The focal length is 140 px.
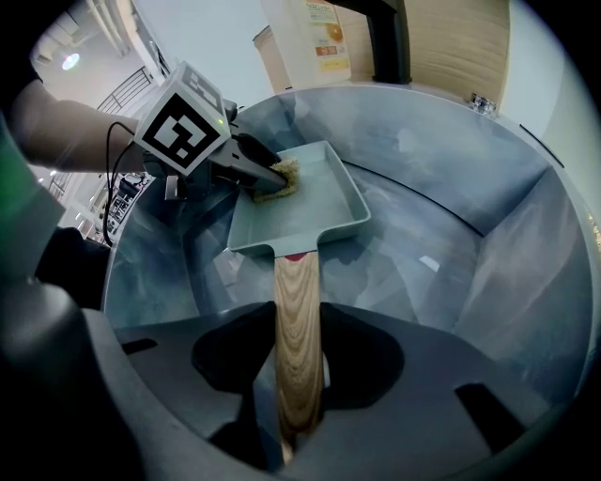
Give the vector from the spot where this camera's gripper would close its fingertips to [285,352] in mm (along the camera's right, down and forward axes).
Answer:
(-3, 24, -28)

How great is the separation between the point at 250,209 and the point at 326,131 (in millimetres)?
191

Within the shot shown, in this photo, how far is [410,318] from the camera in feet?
0.342

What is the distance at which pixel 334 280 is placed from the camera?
14.5 centimetres

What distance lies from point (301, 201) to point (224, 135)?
138mm

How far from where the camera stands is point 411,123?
111 mm

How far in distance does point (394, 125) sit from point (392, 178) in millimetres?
81

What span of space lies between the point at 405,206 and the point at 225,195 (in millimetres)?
326

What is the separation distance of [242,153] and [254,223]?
102 millimetres

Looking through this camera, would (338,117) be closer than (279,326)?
No

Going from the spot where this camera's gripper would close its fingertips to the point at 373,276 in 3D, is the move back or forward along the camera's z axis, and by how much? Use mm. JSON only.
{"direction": "forward", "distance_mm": 30}

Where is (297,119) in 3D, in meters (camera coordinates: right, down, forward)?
(-0.008, -0.235, 0.240)

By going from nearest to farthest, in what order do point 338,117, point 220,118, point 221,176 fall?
point 220,118 < point 221,176 < point 338,117

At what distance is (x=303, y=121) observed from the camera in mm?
233

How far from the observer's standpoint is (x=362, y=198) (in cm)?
14.6

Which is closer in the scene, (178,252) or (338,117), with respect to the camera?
(338,117)

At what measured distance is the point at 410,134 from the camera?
122mm

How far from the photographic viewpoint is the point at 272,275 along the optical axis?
0.164 metres

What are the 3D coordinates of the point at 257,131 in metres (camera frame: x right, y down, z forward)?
(-0.087, -0.212, 0.242)

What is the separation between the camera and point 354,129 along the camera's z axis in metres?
0.176

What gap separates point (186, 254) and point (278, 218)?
0.189 m

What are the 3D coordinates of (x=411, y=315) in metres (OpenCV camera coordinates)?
(0.106, 0.076, 0.106)

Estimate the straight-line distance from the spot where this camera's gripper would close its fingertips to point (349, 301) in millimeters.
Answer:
61

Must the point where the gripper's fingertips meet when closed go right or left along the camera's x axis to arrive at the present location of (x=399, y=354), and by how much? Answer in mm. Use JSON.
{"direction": "right", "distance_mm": 40}

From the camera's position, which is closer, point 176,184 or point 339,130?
point 176,184

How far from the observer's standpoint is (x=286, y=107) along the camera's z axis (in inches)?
9.01

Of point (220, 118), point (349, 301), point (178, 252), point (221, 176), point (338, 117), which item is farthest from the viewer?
point (178, 252)
